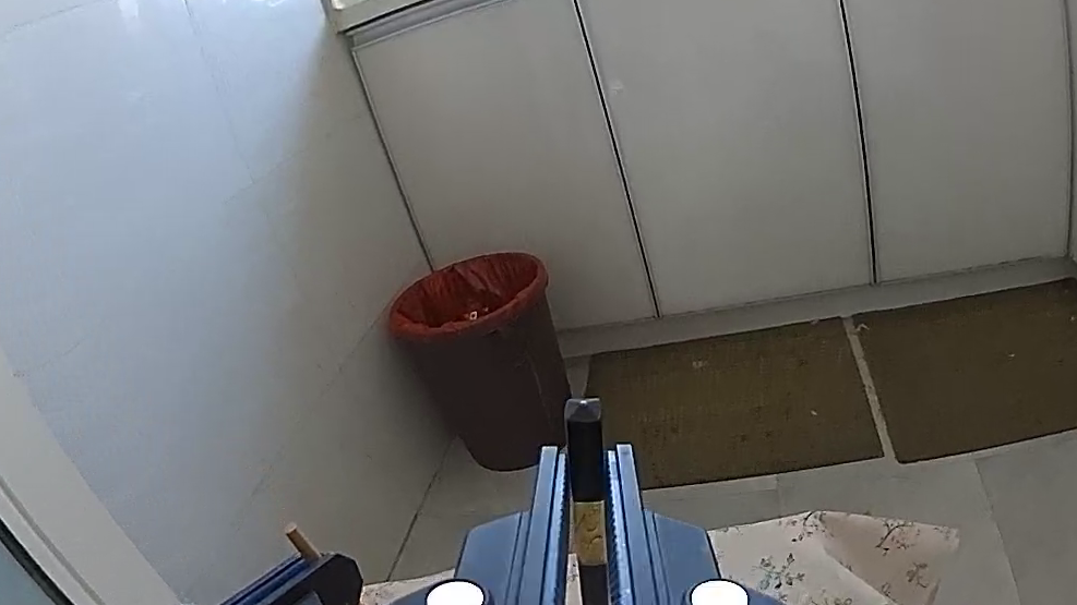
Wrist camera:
Any idea how wide the red-rimmed bin is? Measure in centimeters.
=> approximately 22.3 cm
How long is the red-rimmed bin in reality? Measure in centimeters.
=> approximately 36.9 cm
How far is the floral cloth from where the picture was taken? Measure in centimeters.
=> approximately 45.8 cm
camera to the red-rimmed bin distance pls
Measure in centimeters.
=> approximately 94.5 cm
